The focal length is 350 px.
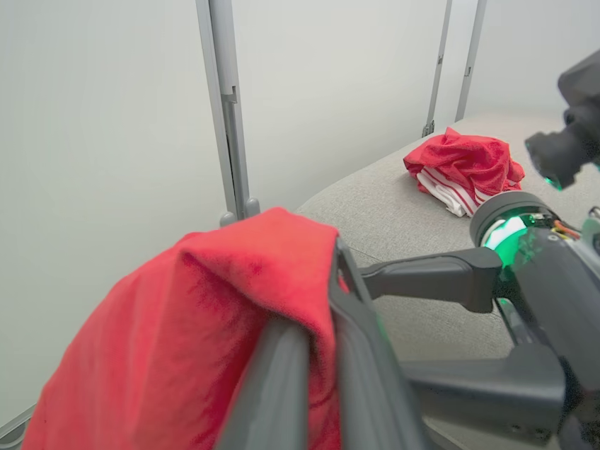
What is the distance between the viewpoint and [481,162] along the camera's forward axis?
0.459 meters

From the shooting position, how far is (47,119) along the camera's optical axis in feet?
1.612

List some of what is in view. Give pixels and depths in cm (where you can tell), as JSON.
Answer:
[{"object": "hanging garment", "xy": [182, 335]}, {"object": "seat", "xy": [374, 222], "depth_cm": 52.2}]

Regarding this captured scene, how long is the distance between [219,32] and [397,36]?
0.704m

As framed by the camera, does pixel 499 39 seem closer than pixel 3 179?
No

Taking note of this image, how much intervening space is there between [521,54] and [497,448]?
1.304m

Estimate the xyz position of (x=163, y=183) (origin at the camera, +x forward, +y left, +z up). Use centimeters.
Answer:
(65.8, 24.9, 7.6)

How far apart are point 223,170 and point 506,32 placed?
1164mm

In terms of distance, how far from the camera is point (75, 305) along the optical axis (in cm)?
60.3

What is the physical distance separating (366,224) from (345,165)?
645 millimetres

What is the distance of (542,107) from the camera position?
1.184 m

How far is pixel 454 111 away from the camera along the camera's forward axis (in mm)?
1461

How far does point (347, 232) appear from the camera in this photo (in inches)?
20.58

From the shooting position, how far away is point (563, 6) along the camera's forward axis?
3.348ft

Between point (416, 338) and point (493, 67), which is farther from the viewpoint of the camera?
point (493, 67)

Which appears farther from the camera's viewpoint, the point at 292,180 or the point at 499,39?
the point at 499,39

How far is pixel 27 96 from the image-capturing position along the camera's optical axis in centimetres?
46.6

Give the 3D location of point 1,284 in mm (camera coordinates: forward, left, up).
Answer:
(512, 423, -85)
